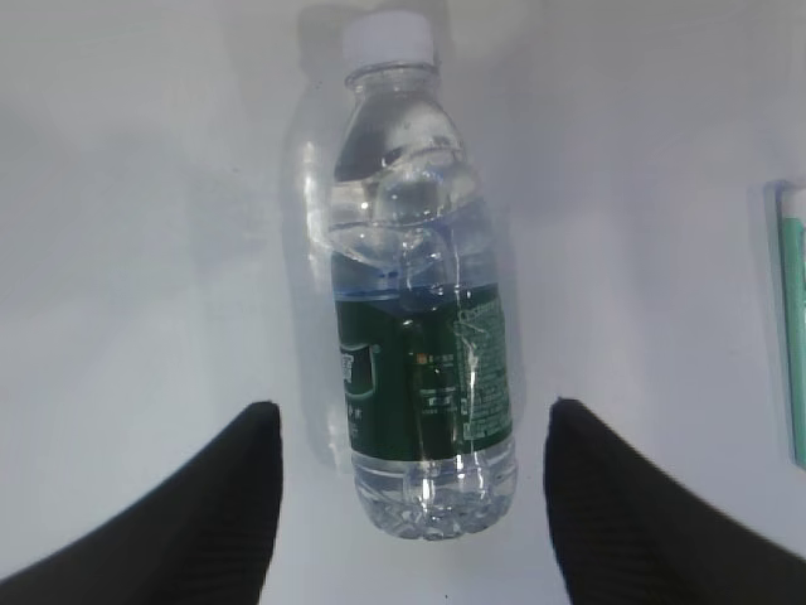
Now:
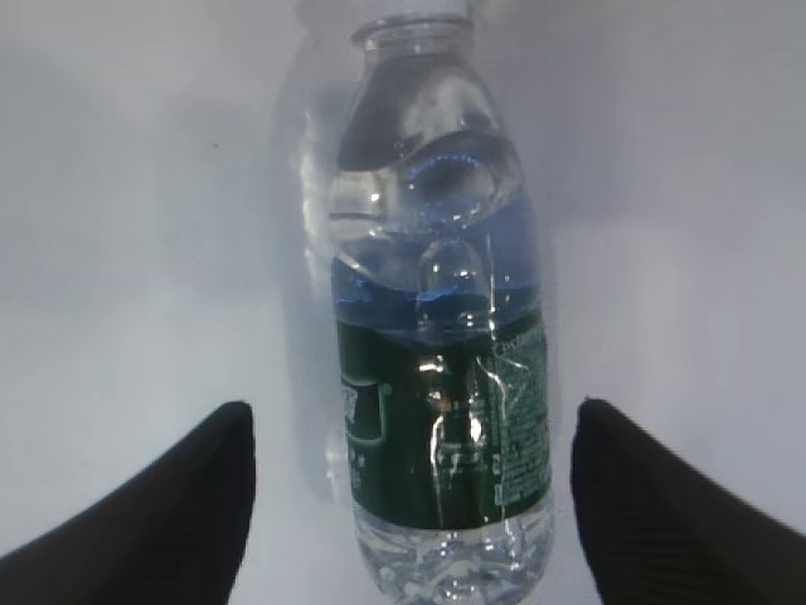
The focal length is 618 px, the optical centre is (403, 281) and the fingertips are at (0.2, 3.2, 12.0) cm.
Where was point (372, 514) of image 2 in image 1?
[366, 456]
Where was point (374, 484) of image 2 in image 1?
[368, 429]
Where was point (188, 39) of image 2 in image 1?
[213, 86]
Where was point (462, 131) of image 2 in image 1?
[432, 149]
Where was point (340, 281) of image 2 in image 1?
[338, 267]
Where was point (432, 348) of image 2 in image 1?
[411, 314]
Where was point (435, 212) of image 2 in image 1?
[410, 208]
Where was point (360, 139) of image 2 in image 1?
[352, 156]
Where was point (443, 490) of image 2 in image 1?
[423, 428]
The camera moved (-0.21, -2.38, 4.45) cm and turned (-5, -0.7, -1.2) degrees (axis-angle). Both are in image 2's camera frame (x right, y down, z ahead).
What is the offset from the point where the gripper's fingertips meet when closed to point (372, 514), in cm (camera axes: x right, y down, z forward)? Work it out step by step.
In image 1: (366, 456)
Lens distortion: small
With the camera's turn undone = (366, 456) rotated by (5, 0.7, 1.2) degrees = (371, 398)
Disparity in y = 398 - 514 = -116 px
Pixels from centre = 398 - 281 = 117 px
Depth = (focal length * move down - pixels from centre * move ahead) / disparity = (618 * (-2.38) - 117 * 4.45) / (-116) = (-1470.84 - 520.65) / (-116) = -1991.49 / (-116) = 17.2 cm
Right of the camera = (x - centre x) * depth / focal length = (372 - 403) * 17.2 / 618 = -0.9 cm
Down from the camera = (y - centre y) * depth / focal length = (514 - 281) * 17.2 / 618 = 6.5 cm
From the fingertips = (right, down, depth) - fingertips = (-0.9, 6.5, 17.2) - (0.2, 3.2, 12.0) = (-1.1, 3.3, 5.2) cm
Between the fingers? no
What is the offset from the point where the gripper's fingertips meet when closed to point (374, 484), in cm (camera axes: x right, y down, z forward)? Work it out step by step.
In image 1: (368, 429)
Lens distortion: small
With the camera's turn undone = (368, 429) rotated by (5, 0.7, 1.2) degrees = (374, 372)
Disparity in y = 372 - 484 = -112 px
Pixels from centre = 372 - 281 = 91 px
Depth = (focal length * move down - pixels from centre * move ahead) / disparity = (618 * (-2.38) - 91 * 4.45) / (-112) = (-1470.84 - 404.95) / (-112) = -1875.79 / (-112) = 16.7 cm
Right of the camera = (x - centre x) * depth / focal length = (374 - 403) * 16.7 / 618 = -0.8 cm
Down from the camera = (y - centre y) * depth / focal length = (484 - 281) * 16.7 / 618 = 5.5 cm
From the fingertips = (right, down, depth) - fingertips = (-0.8, 5.5, 16.7) - (0.2, 3.2, 12.0) = (-1.0, 2.3, 4.7) cm
Between the fingers? no
